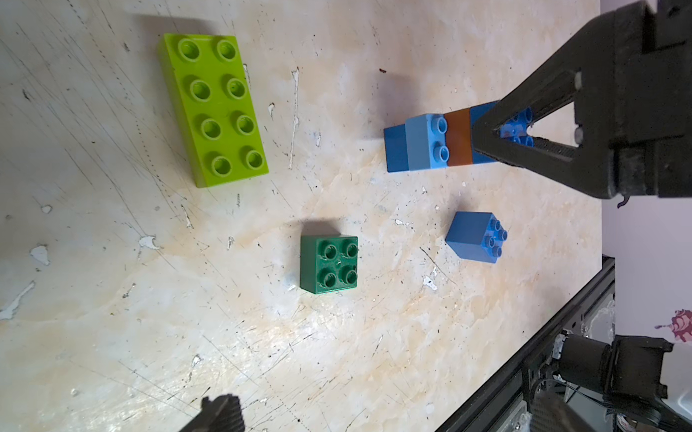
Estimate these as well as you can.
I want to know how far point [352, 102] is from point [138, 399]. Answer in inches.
Best guess: 7.9 in.
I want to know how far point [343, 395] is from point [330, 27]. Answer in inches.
Best guess: 9.3 in.
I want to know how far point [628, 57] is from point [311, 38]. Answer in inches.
Best guess: 6.6 in.
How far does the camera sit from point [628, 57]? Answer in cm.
The camera is 11.7 cm from point [628, 57].
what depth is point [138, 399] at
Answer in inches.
It's 6.6 in away.
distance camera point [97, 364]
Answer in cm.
Looks like 15.9 cm.
